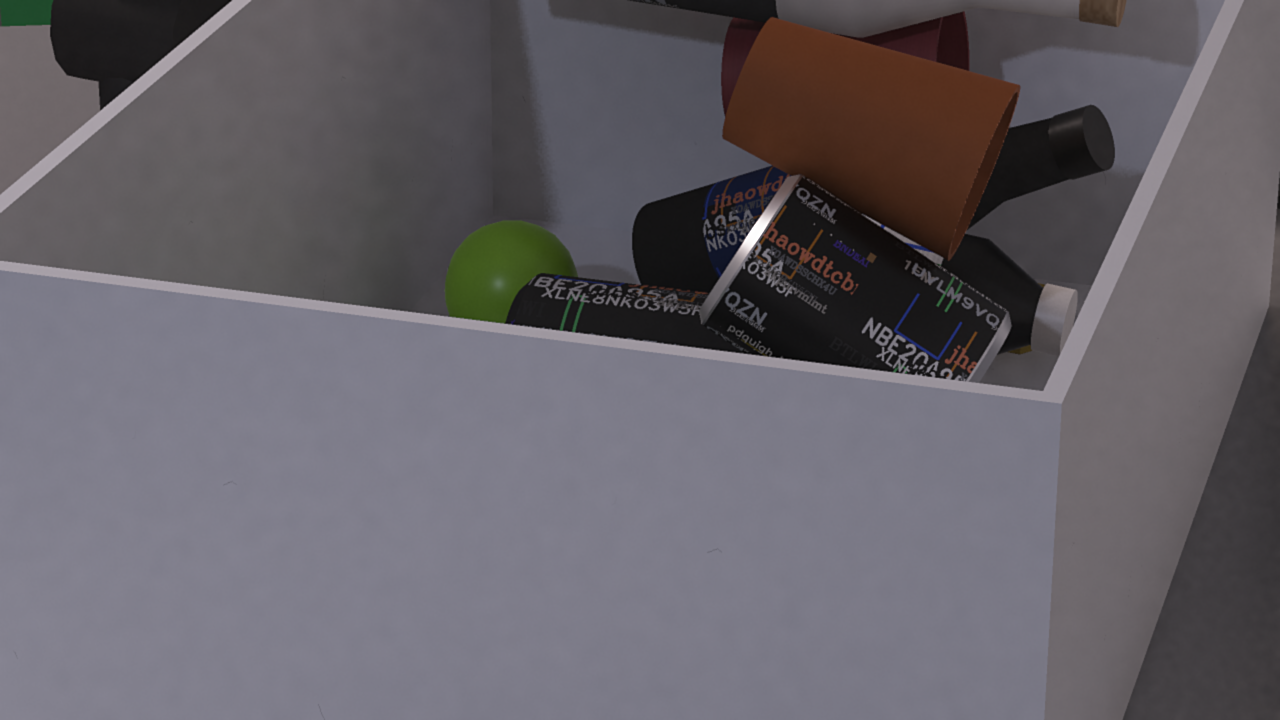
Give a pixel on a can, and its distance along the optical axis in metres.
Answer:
(849, 295), 1.504 metres

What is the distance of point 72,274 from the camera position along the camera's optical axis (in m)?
1.290

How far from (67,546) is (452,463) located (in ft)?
0.509

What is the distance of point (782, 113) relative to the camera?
1.530 meters

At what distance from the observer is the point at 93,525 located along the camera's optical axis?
52.16 inches

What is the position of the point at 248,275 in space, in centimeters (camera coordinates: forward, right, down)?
(158.4, -16.5, -3.6)

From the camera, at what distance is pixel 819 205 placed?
4.980ft

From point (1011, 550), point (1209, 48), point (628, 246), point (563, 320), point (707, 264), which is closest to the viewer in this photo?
point (1011, 550)

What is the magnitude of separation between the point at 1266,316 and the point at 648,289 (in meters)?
0.342

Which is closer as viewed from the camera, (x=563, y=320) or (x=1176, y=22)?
(x=563, y=320)

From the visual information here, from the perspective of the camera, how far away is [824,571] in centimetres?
124.8

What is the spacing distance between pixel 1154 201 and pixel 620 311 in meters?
0.327

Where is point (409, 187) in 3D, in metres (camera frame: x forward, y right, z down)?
(1.773, -0.109, -0.082)

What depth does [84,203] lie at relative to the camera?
4.626 ft

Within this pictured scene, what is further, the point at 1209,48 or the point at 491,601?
the point at 1209,48

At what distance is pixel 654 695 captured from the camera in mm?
1287

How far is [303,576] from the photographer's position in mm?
1308

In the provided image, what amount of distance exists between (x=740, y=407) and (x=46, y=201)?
0.299m
